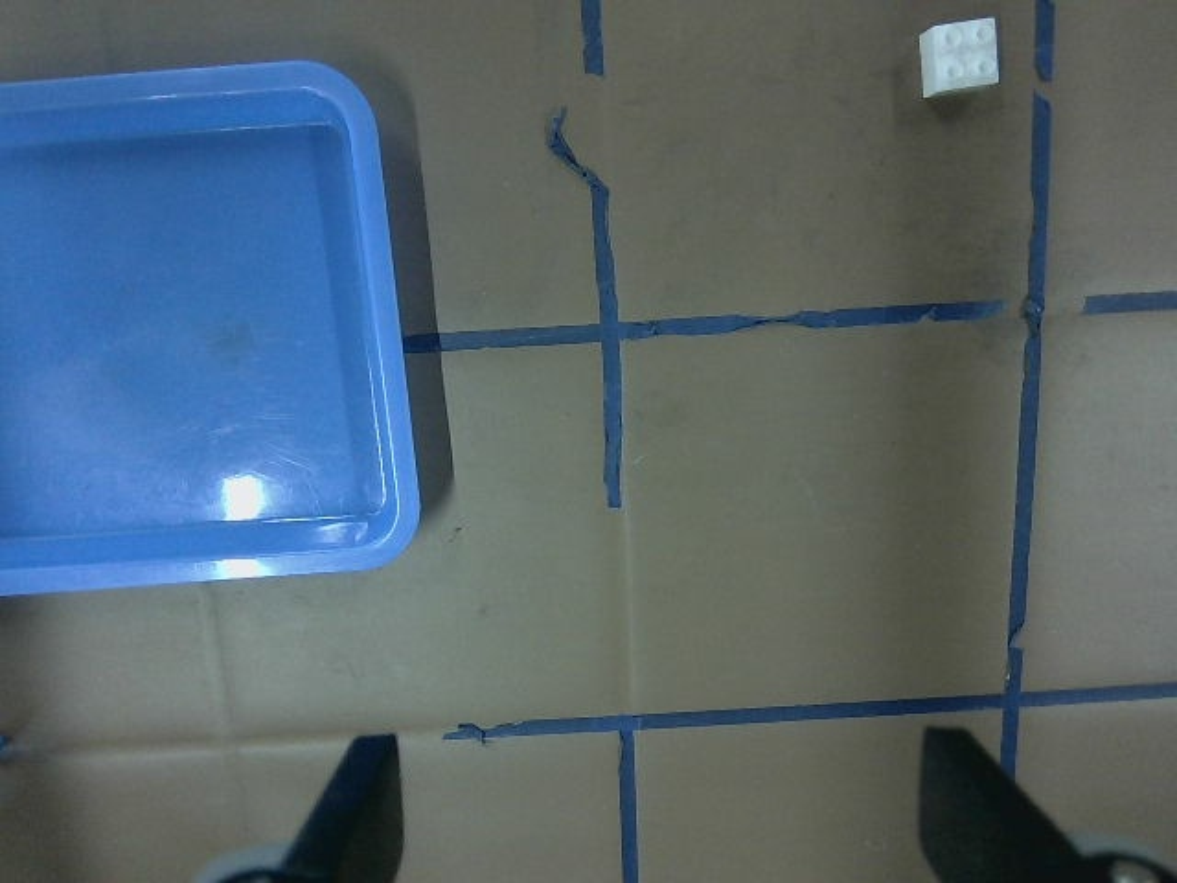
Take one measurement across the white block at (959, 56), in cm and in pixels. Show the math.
Actual size ≈ 3.7 cm
Edges: (921, 62), (997, 52)
Size in pixels = √((997 − 921)² + (62 − 52)²) = 77 px
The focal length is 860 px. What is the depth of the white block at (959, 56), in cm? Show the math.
Depth = focal length × actual size / size in pixels = 860 × 3.7 / 77 = 41.3 cm
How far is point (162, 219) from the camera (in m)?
0.458
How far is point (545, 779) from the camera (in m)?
0.528
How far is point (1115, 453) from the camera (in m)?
0.489
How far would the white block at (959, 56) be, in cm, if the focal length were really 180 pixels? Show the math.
Depth = focal length × actual size / size in pixels = 180 × 3.7 / 77 = 8.6 cm
